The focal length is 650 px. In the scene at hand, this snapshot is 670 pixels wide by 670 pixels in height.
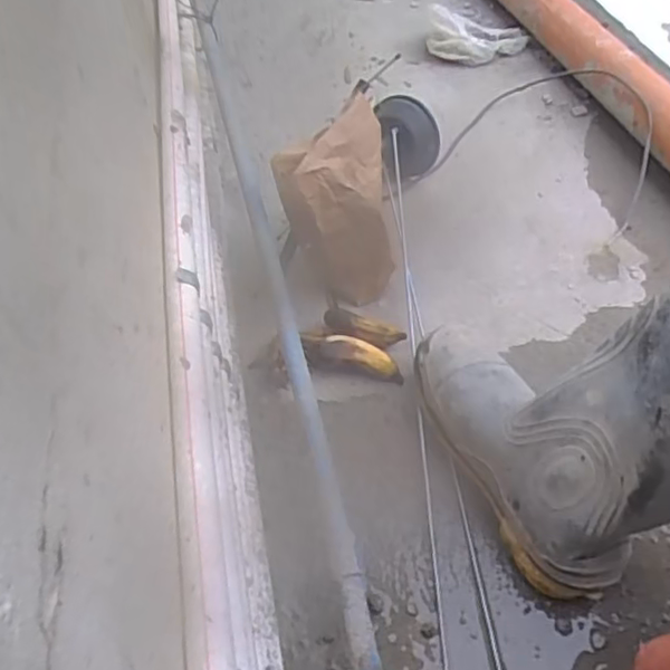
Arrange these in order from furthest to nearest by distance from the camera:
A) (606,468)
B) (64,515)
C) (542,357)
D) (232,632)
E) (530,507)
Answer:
1. (542,357)
2. (530,507)
3. (606,468)
4. (232,632)
5. (64,515)

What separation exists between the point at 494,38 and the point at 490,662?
94.1 cm

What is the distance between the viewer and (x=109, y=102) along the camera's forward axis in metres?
0.570

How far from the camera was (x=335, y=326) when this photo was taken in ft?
2.501

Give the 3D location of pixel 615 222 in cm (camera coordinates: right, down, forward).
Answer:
(38.3, -15.3, 89.4)

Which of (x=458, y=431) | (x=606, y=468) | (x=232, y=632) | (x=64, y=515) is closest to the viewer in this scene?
(x=64, y=515)

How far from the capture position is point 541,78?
1057 mm

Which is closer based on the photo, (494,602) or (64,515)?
(64,515)

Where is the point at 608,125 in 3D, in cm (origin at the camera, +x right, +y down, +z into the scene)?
(42.1, -32.3, 101.1)

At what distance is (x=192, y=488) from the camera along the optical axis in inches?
15.83

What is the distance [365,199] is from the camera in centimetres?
70.2

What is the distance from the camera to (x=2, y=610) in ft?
0.562

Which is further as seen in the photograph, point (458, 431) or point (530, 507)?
point (458, 431)

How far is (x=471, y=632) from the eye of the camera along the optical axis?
584 millimetres

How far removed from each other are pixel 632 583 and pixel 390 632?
8.88 inches

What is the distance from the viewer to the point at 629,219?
89.5 cm

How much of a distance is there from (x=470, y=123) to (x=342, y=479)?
2.085ft

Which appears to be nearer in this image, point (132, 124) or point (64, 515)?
point (64, 515)

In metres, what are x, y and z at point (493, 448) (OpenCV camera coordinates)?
(0.145, 0.104, 0.602)

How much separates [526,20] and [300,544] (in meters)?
0.921

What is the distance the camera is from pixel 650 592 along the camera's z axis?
1.952 ft

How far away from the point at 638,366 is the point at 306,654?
376mm

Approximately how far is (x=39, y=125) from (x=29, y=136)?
0.014m
